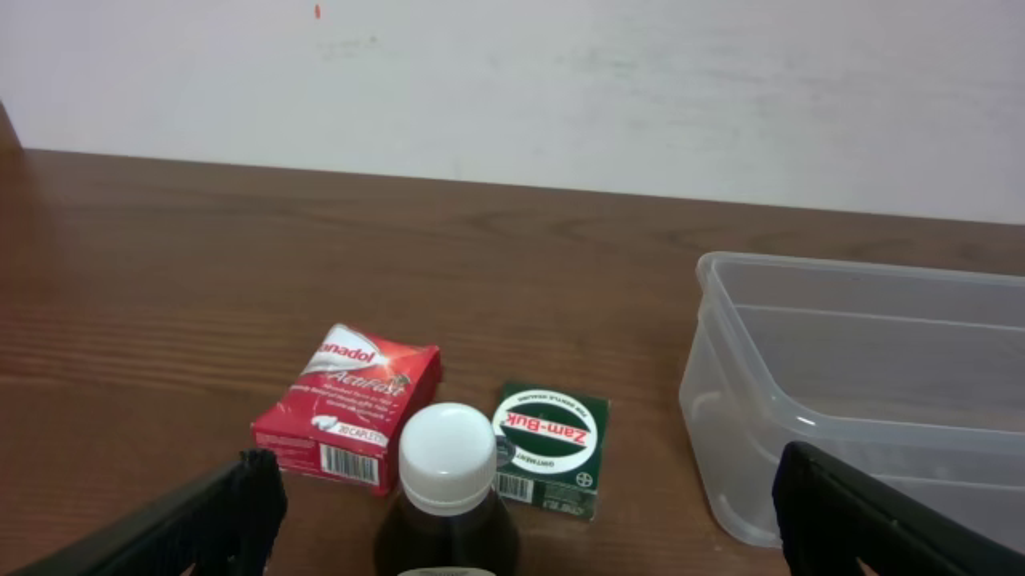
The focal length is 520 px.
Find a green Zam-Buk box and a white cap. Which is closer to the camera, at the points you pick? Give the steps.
Green Zam-Buk box: pixel (550, 421), depth ≈ 28.0 cm
White cap: pixel (446, 445), depth ≈ 15.8 cm
Comparison: 15.8 < 28.0
Closer to the camera: white cap
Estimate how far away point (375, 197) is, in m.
0.558
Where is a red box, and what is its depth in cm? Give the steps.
Position in the image: (369, 381)
Opposite edges: (314, 474), (374, 338)
Span in pixels = √((374 − 314)² + (474 − 338)²) = 149 px
Real span ≈ 8.0 cm
Depth = focal length × real span ÷ span in pixels = 520 × 8.0 ÷ 149 = 27.9 cm
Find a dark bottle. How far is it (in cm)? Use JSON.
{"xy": [446, 535], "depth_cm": 16.4}
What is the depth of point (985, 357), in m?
0.327
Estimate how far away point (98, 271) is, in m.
0.408
